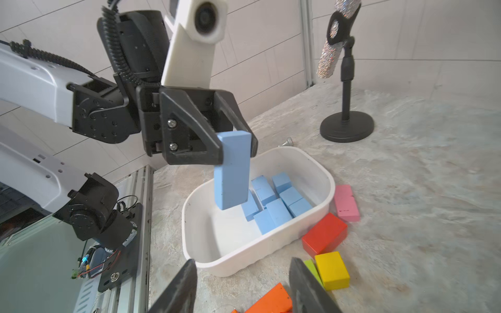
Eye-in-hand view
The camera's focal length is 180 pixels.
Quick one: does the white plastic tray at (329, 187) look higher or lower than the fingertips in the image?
Higher.
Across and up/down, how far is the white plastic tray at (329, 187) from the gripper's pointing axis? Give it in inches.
Right 5.0 inches, down 2.2 inches.
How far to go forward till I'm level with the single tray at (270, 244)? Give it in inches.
Roughly 4.6 inches.
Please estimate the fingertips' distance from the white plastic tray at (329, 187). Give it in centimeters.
Roughly 21.0 centimeters.
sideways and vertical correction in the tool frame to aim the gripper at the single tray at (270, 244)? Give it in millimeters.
Right 38 millimeters, down 118 millimeters.
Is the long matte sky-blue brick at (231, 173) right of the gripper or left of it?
Left.
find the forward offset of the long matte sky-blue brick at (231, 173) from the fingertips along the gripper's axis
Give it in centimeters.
Roughly 6.8 centimeters.
